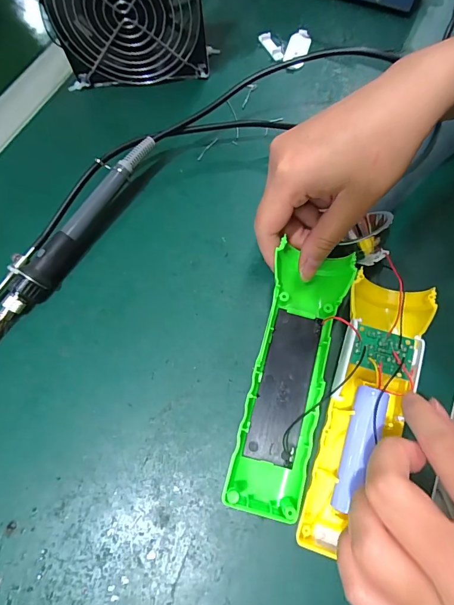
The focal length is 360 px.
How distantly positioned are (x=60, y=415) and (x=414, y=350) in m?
0.225

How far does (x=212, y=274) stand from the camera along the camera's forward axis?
0.890 ft

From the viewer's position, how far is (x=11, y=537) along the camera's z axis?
8.53 inches

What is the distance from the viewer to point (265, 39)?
13.86 inches

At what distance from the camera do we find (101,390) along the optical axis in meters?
0.246

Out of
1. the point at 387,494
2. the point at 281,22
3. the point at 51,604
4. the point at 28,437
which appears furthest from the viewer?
the point at 281,22

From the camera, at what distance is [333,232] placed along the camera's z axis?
0.220 metres

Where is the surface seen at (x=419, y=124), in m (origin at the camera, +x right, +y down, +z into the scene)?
(0.105, -0.097, 0.189)

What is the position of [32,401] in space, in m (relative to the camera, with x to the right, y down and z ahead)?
(-0.125, 0.064, 0.245)

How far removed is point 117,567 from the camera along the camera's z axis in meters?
0.208

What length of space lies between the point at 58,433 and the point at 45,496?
0.035 m

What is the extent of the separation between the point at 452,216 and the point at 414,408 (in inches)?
6.93

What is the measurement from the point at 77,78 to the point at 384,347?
0.346m

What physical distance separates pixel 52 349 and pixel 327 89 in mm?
322

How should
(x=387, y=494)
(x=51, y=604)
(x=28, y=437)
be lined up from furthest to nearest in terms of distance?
(x=28, y=437) > (x=51, y=604) > (x=387, y=494)

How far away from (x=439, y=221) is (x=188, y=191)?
200 mm

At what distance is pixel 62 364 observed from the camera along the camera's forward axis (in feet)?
0.832

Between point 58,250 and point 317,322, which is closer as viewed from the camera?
point 317,322

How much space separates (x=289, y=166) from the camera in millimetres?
201

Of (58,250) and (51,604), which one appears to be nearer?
(51,604)

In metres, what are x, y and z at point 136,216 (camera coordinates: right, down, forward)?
(-0.070, -0.069, 0.293)

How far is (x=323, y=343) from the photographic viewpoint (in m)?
0.225
